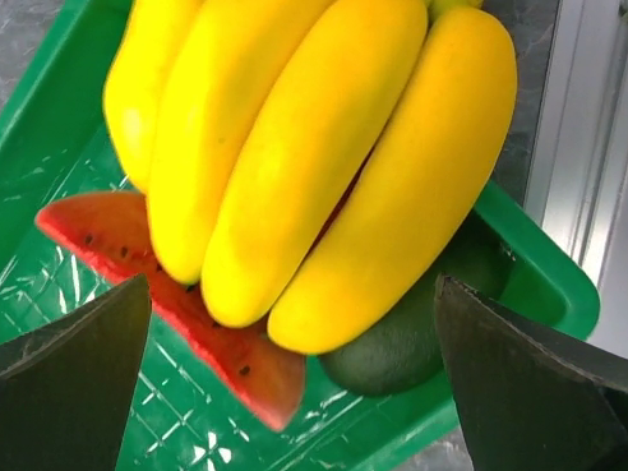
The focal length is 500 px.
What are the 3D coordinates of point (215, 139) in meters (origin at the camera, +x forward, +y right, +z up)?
(0.167, -0.033, 0.032)

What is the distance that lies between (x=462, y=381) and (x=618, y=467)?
2.39 inches

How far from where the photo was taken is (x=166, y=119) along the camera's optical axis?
171 mm

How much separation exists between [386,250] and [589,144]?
147mm

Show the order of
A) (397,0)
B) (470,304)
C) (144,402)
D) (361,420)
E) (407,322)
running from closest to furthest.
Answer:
(470,304)
(397,0)
(407,322)
(361,420)
(144,402)

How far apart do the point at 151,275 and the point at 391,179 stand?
134mm

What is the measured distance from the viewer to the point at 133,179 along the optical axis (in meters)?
0.23

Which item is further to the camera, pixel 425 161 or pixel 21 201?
pixel 21 201

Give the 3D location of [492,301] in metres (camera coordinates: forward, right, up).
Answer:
(0.124, 0.043, -0.016)

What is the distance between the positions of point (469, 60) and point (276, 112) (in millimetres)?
61

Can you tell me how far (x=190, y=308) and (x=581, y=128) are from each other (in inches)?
8.16

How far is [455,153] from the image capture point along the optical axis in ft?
0.50

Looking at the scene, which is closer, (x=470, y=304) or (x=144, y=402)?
(x=470, y=304)

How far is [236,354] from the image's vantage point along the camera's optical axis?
0.23m

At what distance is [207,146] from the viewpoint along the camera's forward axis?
16.8 centimetres

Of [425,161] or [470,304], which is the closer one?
[470,304]

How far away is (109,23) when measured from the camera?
22.6 cm

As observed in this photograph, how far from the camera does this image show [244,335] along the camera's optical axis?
23.4 cm

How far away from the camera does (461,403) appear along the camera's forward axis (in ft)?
0.42

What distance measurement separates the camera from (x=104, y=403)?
113 millimetres

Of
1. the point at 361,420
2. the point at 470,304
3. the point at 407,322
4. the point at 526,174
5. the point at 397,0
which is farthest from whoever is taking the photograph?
the point at 361,420

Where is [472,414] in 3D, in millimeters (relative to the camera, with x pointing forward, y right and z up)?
(120, 37, -42)

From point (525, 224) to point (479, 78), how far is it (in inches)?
2.38
